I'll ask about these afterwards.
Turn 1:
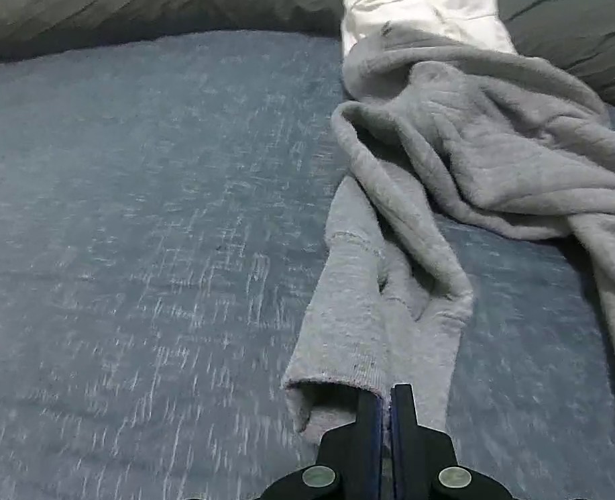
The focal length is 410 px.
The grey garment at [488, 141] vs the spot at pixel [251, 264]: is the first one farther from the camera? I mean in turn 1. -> yes
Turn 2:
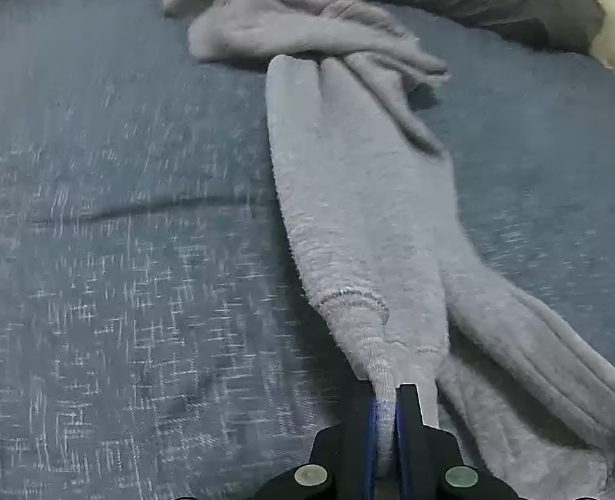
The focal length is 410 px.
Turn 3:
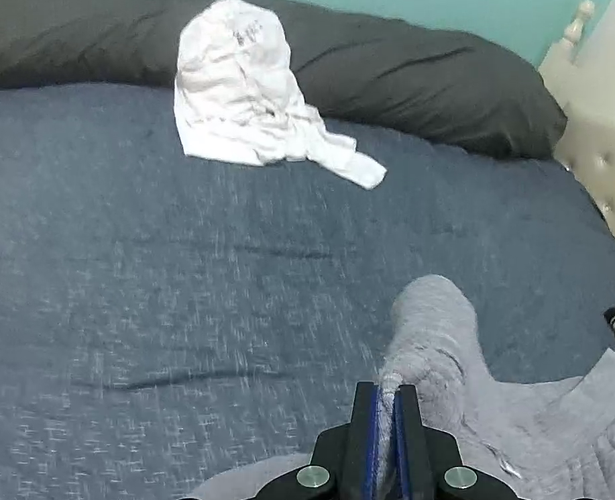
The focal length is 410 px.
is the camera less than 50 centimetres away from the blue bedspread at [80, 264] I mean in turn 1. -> yes
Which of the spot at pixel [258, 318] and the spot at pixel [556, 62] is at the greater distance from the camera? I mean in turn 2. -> Comparing how far the spot at pixel [258, 318] and the spot at pixel [556, 62] are from the camera, the farther is the spot at pixel [556, 62].
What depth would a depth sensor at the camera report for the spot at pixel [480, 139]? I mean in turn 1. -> As far as I can tell, the spot at pixel [480, 139] is 30.6 centimetres from the camera.
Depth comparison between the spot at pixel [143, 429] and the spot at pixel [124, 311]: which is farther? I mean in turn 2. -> Between the spot at pixel [143, 429] and the spot at pixel [124, 311], the greater distance from the camera belongs to the spot at pixel [124, 311].
